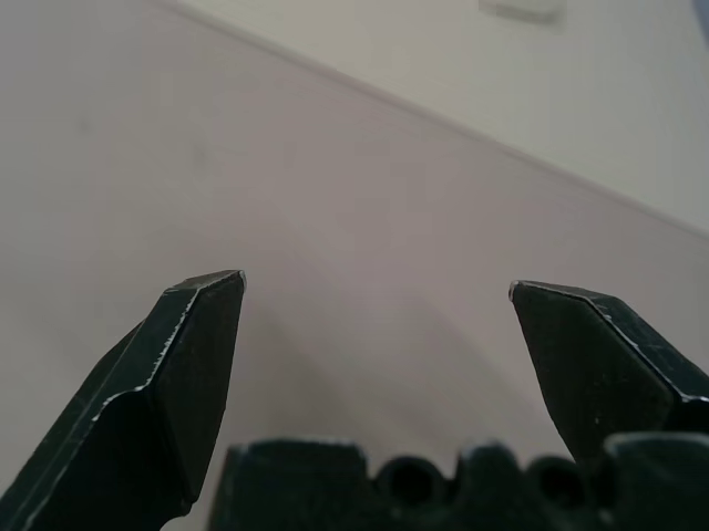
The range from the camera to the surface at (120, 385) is 5.7 centimetres.
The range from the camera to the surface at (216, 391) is 7.9 centimetres.
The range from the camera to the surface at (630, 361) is 6.4 centimetres.
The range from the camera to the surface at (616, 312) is 7.2 centimetres.
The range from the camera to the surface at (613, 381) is 6.7 centimetres.
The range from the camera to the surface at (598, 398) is 7.0 centimetres.
